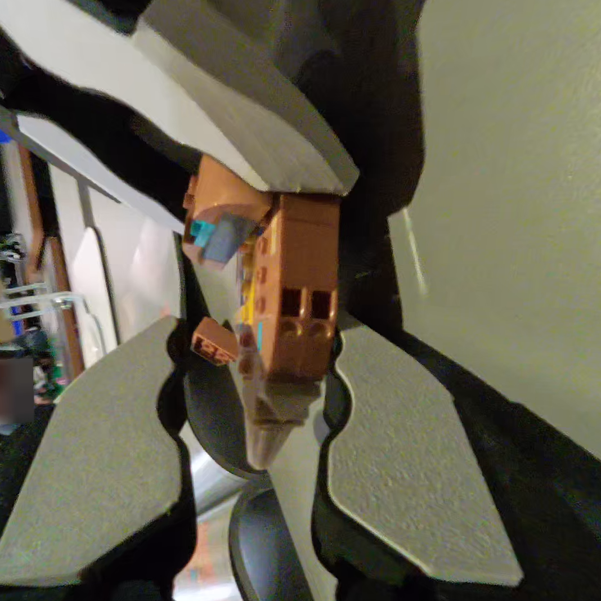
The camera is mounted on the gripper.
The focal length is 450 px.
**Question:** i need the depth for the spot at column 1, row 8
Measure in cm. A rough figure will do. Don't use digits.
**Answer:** Ten centimetres

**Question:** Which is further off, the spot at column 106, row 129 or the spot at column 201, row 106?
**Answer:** The spot at column 106, row 129

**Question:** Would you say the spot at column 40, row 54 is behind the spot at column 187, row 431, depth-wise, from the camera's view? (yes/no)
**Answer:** No

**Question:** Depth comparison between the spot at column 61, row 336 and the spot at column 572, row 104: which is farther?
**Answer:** The spot at column 61, row 336

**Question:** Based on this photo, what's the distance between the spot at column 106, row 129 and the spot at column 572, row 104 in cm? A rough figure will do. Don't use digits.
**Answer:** Twelve centimetres

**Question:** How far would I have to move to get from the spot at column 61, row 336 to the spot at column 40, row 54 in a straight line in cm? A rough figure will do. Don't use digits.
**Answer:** One hundred seventy-four centimetres

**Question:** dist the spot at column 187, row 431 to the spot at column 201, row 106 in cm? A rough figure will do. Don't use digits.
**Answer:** Fifteen centimetres

